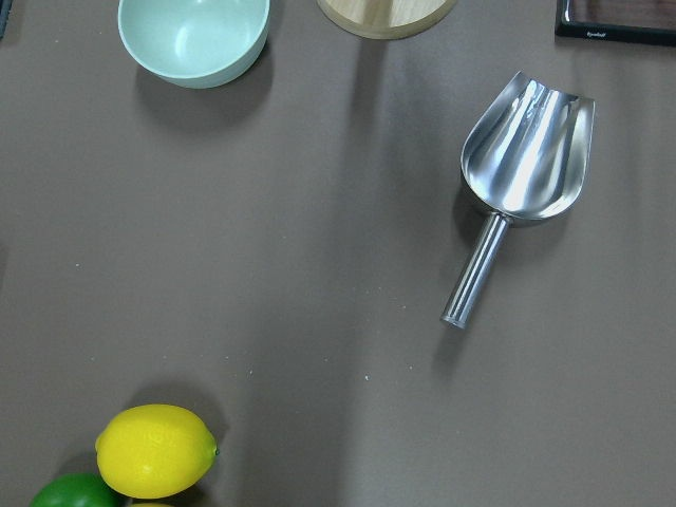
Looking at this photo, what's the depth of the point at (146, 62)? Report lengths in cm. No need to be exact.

About 42 cm

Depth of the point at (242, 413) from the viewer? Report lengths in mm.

About 411 mm

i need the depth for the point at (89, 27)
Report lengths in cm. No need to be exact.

About 49 cm

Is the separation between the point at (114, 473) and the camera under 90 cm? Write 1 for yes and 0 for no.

1

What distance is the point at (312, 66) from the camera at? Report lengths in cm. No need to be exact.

About 47 cm

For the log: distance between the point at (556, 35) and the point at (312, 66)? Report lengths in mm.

About 228 mm

